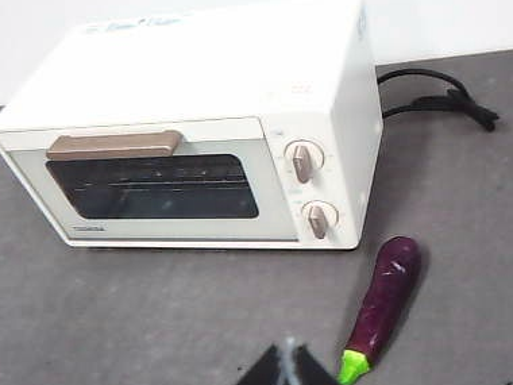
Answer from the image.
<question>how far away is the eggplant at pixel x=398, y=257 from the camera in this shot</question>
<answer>About 592 millimeters.</answer>
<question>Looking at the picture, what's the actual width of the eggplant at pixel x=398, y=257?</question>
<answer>I'd estimate 37 millimeters.</answer>
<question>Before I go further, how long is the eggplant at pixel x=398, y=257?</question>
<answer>I'd put the eggplant at pixel x=398, y=257 at 151 millimeters.</answer>
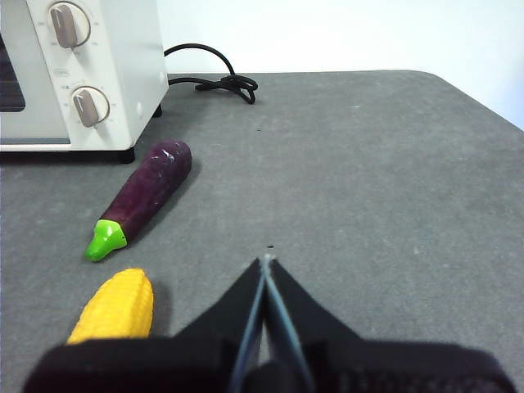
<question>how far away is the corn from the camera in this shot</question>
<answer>About 208 millimeters.</answer>
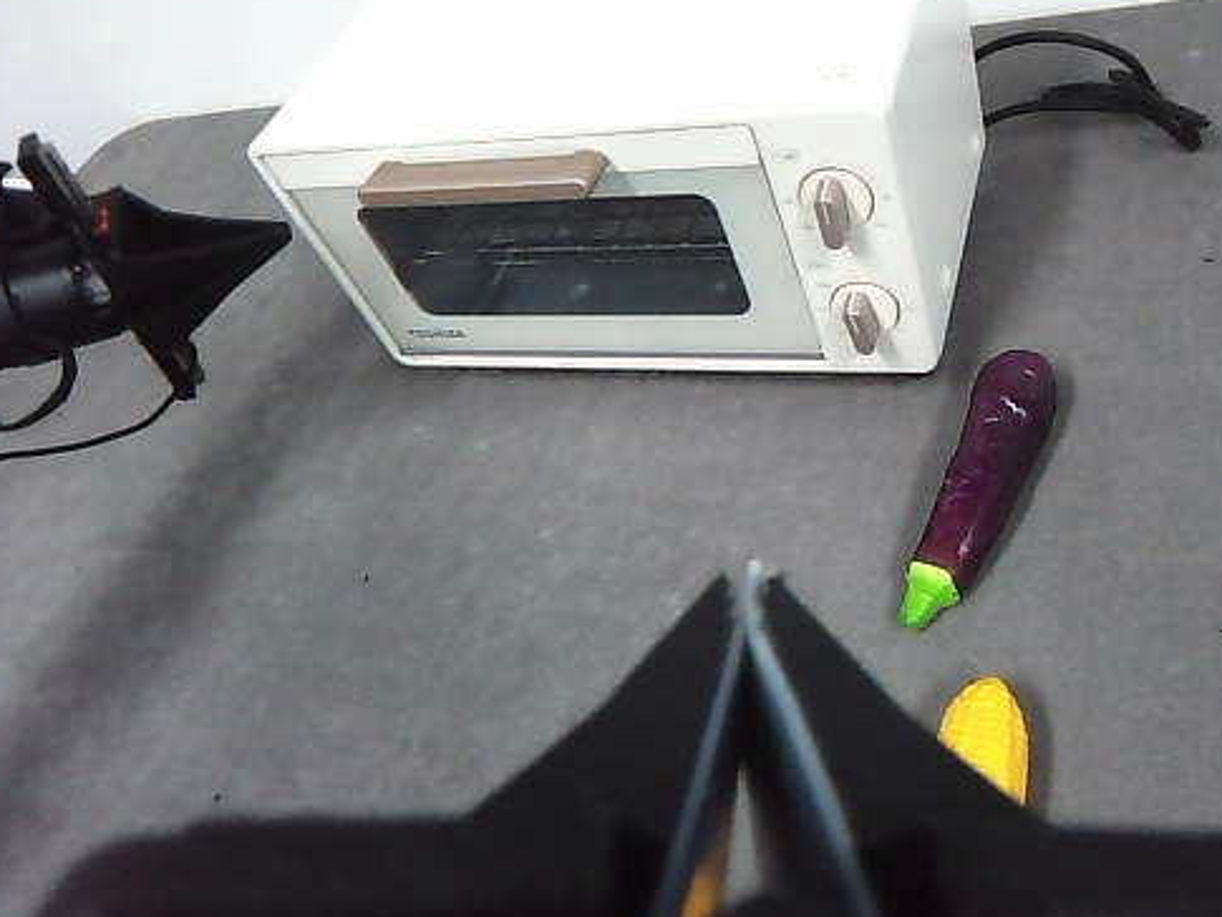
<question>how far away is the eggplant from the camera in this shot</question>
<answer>About 582 millimeters.</answer>
